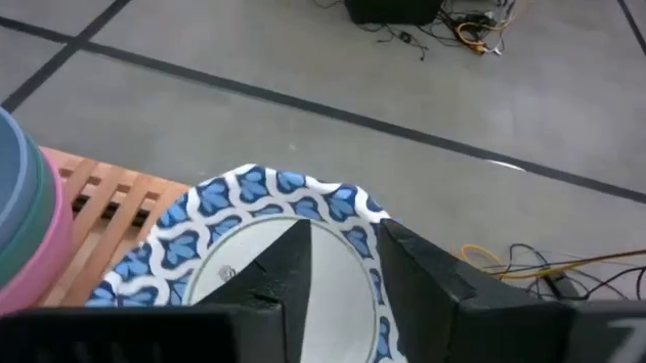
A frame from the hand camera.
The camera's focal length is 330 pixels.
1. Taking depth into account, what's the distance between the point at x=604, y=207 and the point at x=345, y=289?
2.03 meters.
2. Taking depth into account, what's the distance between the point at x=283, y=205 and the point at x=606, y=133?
2.46 meters.
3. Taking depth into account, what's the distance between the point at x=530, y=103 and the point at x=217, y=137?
1.82 meters.
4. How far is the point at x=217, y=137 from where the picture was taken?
1.53 meters.
